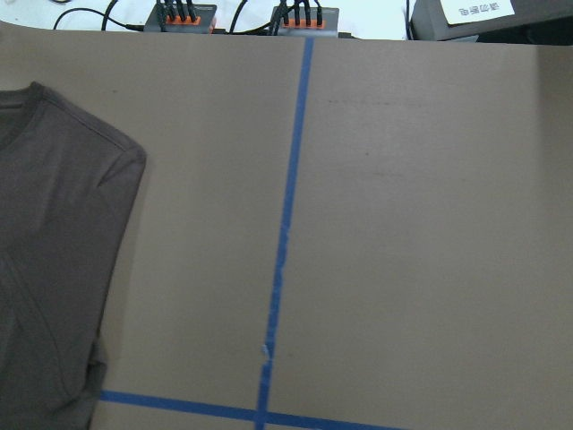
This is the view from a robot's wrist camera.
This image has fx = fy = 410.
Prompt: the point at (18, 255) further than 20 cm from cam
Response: yes

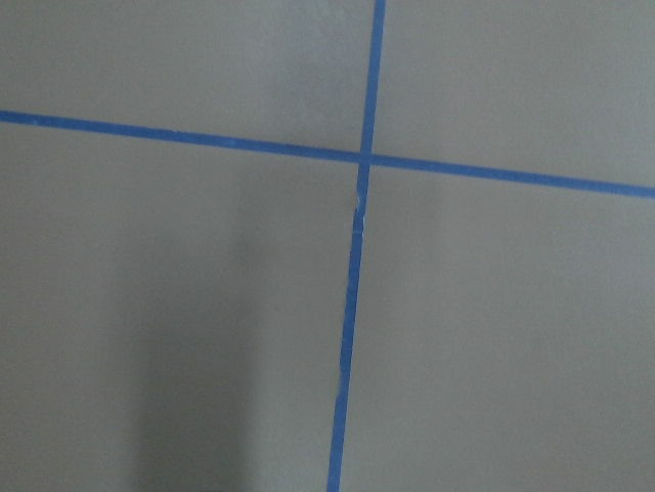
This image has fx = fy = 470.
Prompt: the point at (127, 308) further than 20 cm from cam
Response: yes

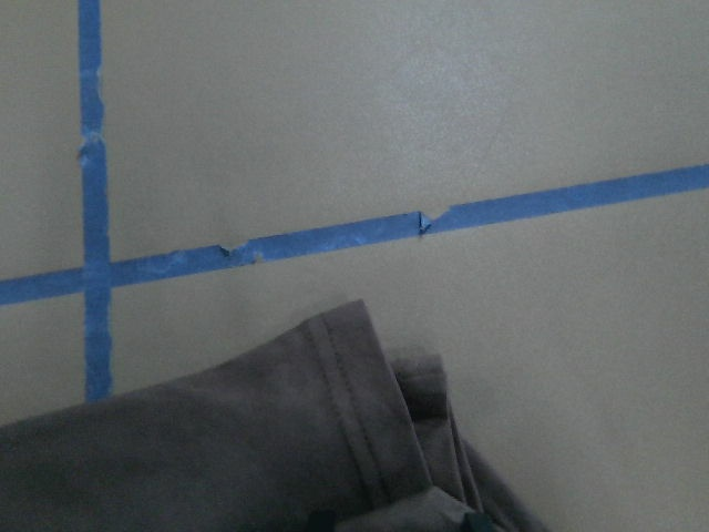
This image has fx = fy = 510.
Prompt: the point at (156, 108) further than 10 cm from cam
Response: yes

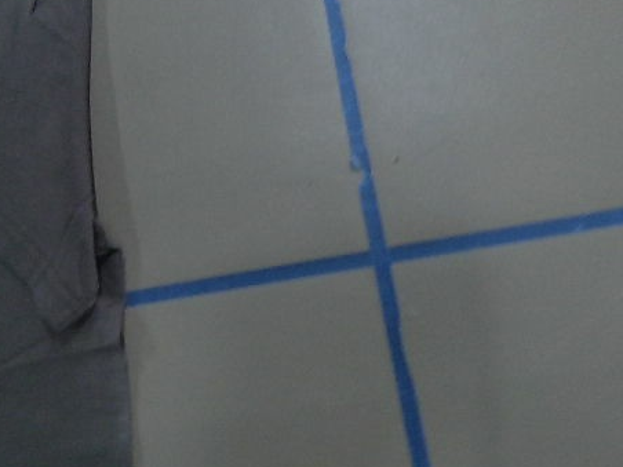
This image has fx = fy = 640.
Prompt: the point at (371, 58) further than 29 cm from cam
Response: yes

